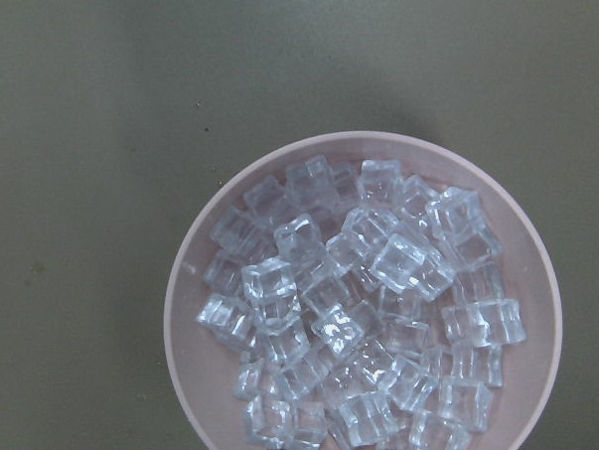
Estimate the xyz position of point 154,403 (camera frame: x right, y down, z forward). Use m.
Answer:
(-0.107, 0.132, 0.339)

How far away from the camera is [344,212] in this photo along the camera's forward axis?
270 millimetres

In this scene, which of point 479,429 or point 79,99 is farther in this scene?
point 79,99

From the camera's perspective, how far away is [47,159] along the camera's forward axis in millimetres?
331

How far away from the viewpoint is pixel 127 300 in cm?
33.5

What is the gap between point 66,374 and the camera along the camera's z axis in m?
0.340

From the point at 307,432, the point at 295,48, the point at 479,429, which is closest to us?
the point at 479,429

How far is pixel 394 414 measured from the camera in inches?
10.64

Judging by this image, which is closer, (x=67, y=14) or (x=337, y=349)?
(x=337, y=349)

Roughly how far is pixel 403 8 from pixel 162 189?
210 mm

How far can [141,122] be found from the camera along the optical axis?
0.327 m

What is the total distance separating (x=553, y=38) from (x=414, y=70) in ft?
0.313

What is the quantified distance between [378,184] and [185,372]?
0.479ft

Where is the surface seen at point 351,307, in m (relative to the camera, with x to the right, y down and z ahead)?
(0.033, 0.052, 0.290)

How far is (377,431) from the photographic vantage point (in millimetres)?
266

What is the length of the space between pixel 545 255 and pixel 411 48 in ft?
0.557

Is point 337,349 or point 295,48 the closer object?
point 337,349

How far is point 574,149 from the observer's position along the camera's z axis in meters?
0.317

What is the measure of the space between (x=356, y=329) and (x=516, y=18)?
236 millimetres

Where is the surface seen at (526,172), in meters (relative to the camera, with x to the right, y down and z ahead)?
(0.157, -0.036, 0.319)

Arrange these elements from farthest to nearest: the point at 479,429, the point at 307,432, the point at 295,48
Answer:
the point at 295,48
the point at 307,432
the point at 479,429

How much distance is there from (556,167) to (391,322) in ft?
0.523

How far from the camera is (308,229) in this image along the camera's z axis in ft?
0.892
